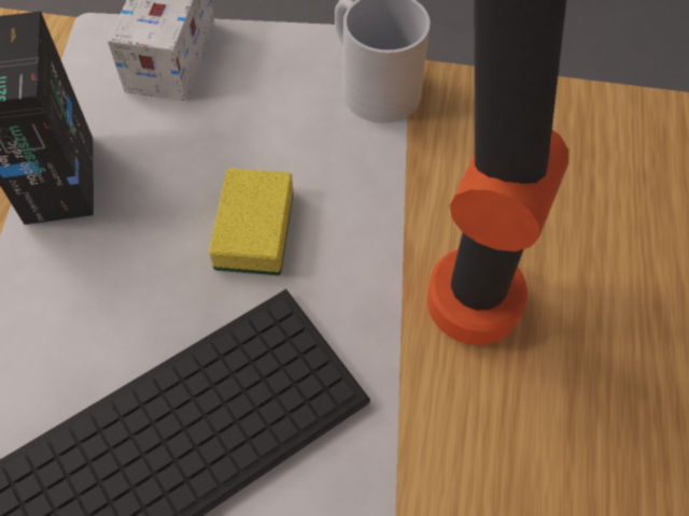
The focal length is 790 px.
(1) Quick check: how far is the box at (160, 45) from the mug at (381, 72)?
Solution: About 223 millimeters, straight-line.
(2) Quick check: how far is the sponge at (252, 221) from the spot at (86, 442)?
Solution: About 240 millimeters, straight-line.
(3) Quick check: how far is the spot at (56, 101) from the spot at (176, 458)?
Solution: About 325 millimeters, straight-line.
